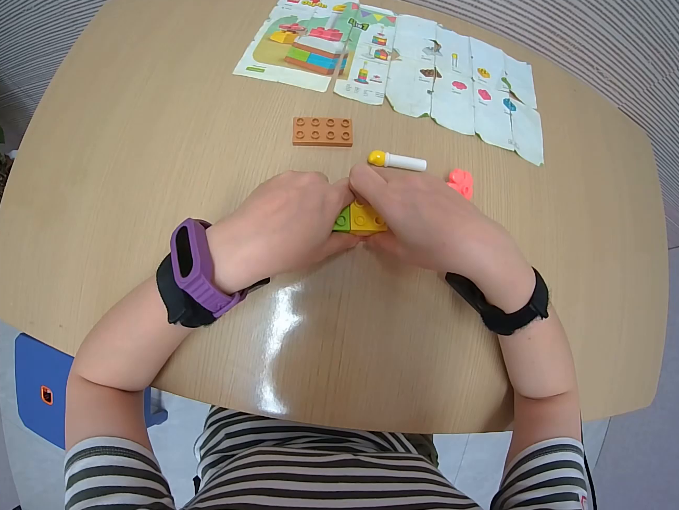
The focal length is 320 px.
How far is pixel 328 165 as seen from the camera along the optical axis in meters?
0.33

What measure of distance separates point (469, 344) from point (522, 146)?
266mm

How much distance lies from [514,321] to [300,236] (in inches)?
7.01

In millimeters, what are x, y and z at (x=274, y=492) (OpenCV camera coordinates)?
(-48, 183, 194)

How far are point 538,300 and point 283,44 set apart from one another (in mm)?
398

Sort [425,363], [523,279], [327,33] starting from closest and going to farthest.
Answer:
[523,279]
[425,363]
[327,33]

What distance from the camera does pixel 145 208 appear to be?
297mm

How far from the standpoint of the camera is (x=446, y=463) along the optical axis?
977 millimetres

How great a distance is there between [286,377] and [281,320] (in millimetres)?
57

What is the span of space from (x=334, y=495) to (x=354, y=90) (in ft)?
1.34

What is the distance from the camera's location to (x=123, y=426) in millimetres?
188

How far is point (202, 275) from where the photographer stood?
178 millimetres

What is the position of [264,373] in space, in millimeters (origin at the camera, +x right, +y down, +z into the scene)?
(-71, 114, 289)

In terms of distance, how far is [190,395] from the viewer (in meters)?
0.28

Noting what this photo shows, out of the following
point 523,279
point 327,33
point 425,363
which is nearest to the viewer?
point 523,279

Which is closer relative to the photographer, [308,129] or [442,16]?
[308,129]

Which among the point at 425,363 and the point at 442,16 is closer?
the point at 425,363

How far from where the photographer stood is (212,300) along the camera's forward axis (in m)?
0.19

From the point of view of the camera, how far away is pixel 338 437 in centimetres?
34.9

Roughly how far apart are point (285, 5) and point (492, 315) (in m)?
0.47

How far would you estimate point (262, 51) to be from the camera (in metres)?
0.34

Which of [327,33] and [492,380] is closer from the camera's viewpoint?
[492,380]

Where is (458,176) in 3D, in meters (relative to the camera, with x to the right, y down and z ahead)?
(0.125, -0.083, 0.315)
